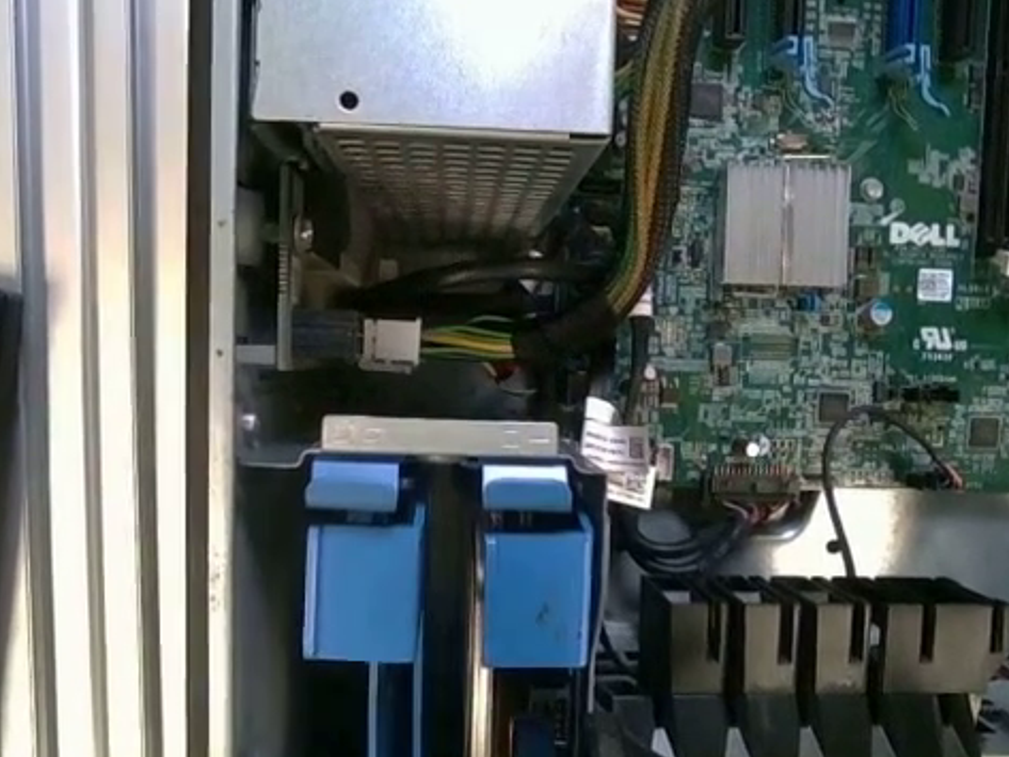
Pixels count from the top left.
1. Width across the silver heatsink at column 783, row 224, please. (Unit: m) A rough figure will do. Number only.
0.04
